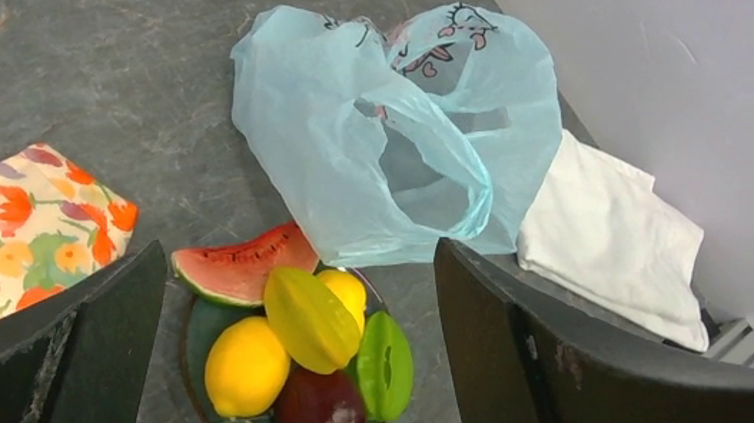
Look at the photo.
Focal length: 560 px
- Planning a pinch grasp on the ridged yellow fruit located at [311, 316]: how wide is it?
(a) 3.2 cm
(b) 5.8 cm
- b
- Planning a pinch grasp on the lemon located at [246, 367]: how wide is it?
(a) 2.5 cm
(b) 1.5 cm
(c) 6.9 cm
(d) 4.2 cm
- c
- What's your best estimate of how long the ridged yellow fruit located at [311, 316] is?
(a) 6.8 cm
(b) 9.5 cm
(c) 4.8 cm
- b
- Which one is deeper in the image, the white cloth located at [611, 239] or the watermelon slice located at [241, 267]?
(a) the watermelon slice
(b) the white cloth
- b
- depth from camera for the dark red fruit located at [321, 416]
(a) 43.6 cm
(b) 92.1 cm
- a
